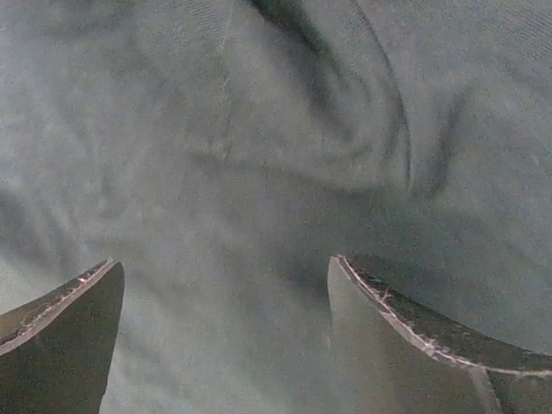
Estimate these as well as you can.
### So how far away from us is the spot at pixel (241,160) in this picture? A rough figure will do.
17 cm

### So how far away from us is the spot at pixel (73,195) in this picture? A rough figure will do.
23 cm

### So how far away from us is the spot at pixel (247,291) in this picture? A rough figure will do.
19 cm

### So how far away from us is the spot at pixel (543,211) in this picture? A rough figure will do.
13 cm

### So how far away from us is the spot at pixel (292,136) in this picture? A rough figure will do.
16 cm

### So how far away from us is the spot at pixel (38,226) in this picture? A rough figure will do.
25 cm

